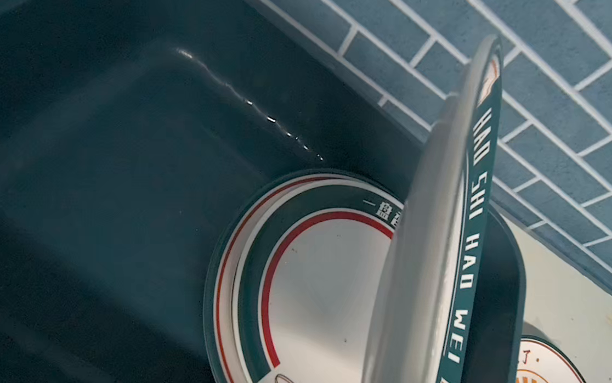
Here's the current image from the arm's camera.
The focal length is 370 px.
Relative to the camera, the surface at (385, 130) sits at a depth of 29cm.
The picture puts the surface at (9, 285) at a depth of 22cm.
In this image, the depth of the surface at (94, 362) is roughly 22cm.
From the lens, the surface at (338, 62) is about 39cm away.
Of the surface at (47, 367) and the surface at (220, 124), the camera is closer to the surface at (47, 367).
Judging by eye, the surface at (568, 10) is 26cm from the camera.
The vector from the surface at (385, 130) to the surface at (94, 362) has a length of 23cm.
Between the surface at (220, 124) and the surface at (9, 285), the distance is 16cm.
